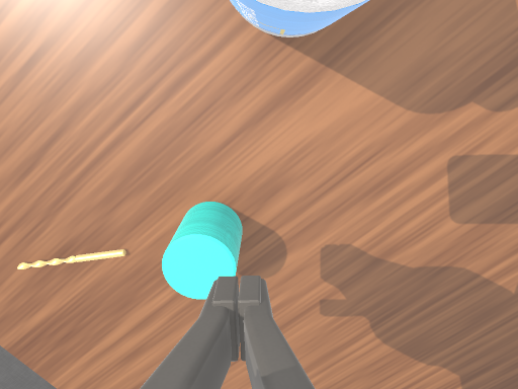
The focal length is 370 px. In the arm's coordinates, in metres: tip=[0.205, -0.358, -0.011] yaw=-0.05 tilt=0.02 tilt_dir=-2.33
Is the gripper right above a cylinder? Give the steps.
Cylinder: pixel (202, 249)
Where the gripper would land: (251, 216)
Error right in the image: about -0.018 m
Error up in the image: about 0.002 m
Image right, in the arm's axes = (cos(yaw), sin(yaw)) = (cos(-0.05), sin(-0.05)) = (0.999, -0.050)
Image up, in the arm's axes = (-sin(yaw), cos(yaw)) = (0.050, 0.999)
Move = error right * image right + error up * image up = -0.018 * (0.999, -0.050) + 0.002 * (0.050, 0.999) = (-0.018, 0.003) m
Target = tip + move = (0.205, -0.358) + (-0.018, 0.003) = (0.187, -0.355) m
Length of the move = sqrt((-0.018)^2 + 0.003^2) = 0.018 m
Lined up (within 0.02 m)? 0.018 < 0.02, so yes
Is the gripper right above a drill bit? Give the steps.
Drill bit: pixel (75, 258)
Where the gripper would land: (251, 216)
Error right in the image: about -0.096 m
Error up in the image: about -0.021 m
Image right, in the arm's axes = (cos(yaw), sin(yaw)) = (cos(-0.05), sin(-0.05)) = (0.999, -0.050)
Image up, in the arm's axes = (-sin(yaw), cos(yaw)) = (0.050, 0.999)
Move = error right * image right + error up * image up = -0.096 * (0.999, -0.050) + (-0.021) * (0.050, 0.999) = (-0.097, -0.016) m
Target = tip + move = (0.205, -0.358) + (-0.097, -0.016) = (0.108, -0.374) m
Length of the move = sqrt((-0.097)^2 + (-0.016)^2) = 0.098 m
Lined up (within 0.02 m)? 0.098 >= 0.02, so no
